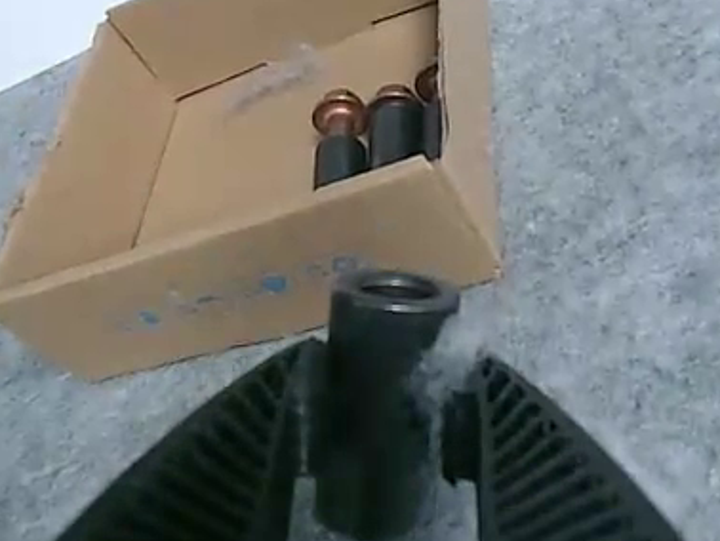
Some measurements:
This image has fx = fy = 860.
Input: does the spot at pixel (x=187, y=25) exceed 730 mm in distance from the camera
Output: Nope.
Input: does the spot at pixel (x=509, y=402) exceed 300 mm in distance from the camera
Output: Nope.
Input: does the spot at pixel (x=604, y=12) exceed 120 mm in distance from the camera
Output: Yep.
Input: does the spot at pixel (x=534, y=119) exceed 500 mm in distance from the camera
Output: Nope.
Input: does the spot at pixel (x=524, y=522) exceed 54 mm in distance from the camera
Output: Yep.
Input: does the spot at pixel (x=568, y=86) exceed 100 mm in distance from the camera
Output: Yep.
